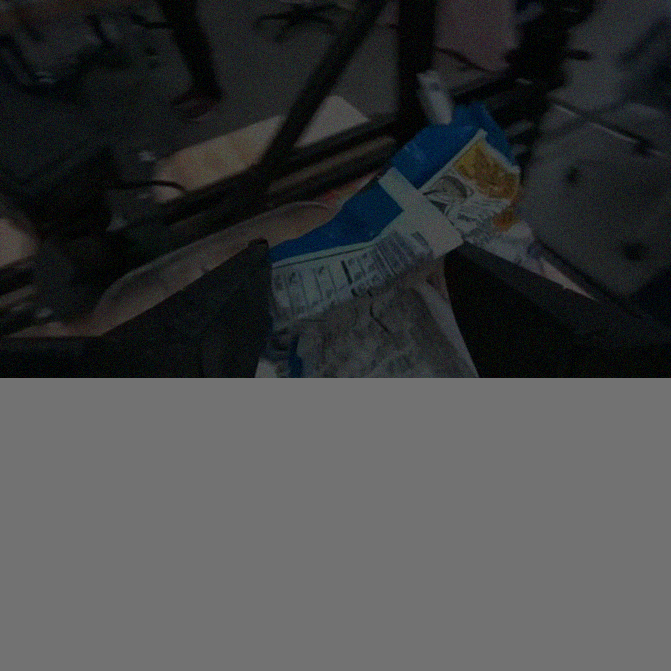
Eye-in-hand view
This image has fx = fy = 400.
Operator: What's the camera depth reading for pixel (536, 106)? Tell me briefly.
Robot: Somewhere near 56 centimeters.
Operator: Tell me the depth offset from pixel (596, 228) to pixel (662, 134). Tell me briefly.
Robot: My estimate is 38 centimeters.
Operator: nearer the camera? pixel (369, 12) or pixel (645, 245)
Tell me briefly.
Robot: It looks like pixel (369, 12) is nearer.
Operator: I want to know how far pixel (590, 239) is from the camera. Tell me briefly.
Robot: Maybe 138 centimeters.
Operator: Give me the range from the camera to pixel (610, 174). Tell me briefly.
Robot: Around 162 centimeters.
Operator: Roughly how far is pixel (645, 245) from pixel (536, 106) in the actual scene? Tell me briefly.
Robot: Just about 112 centimeters.
